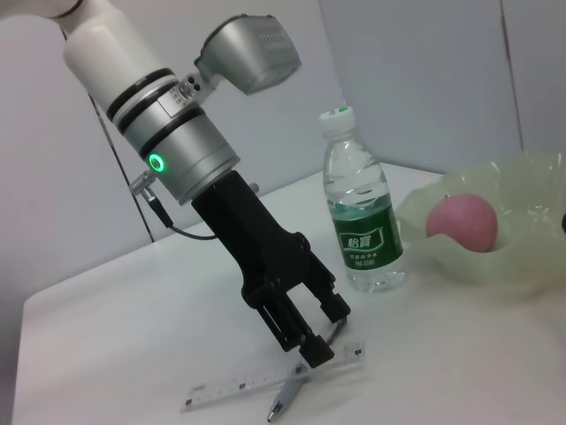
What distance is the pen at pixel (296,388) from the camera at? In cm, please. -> 41.8 cm
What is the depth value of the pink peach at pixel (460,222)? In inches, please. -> 20.0 in
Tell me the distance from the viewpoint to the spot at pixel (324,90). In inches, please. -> 37.6 in
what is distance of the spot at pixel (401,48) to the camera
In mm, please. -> 759 mm
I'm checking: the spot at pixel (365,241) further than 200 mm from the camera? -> yep
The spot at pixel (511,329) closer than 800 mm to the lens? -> yep
